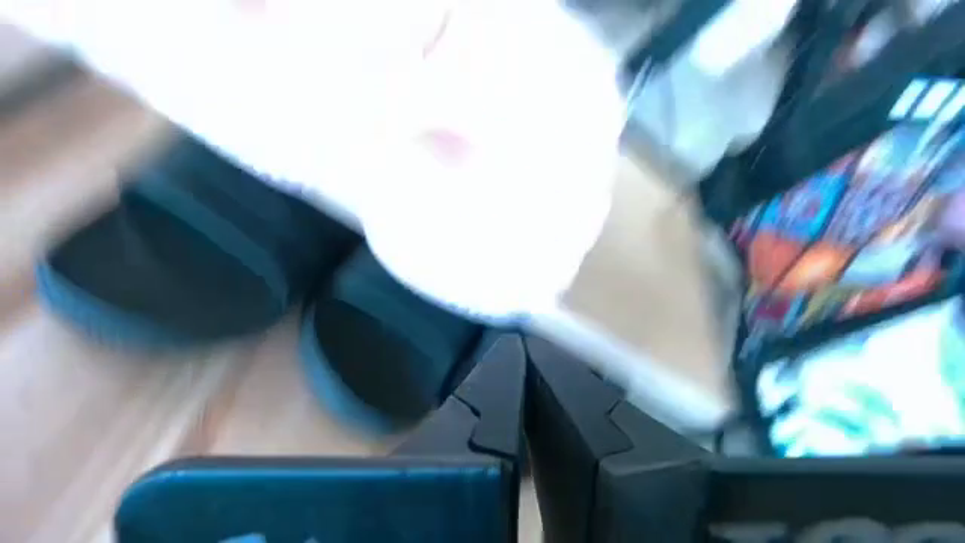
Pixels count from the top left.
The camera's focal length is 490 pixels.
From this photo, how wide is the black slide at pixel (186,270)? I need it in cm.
approximately 10.9 centimeters
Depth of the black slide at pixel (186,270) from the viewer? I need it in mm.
approximately 247 millimeters
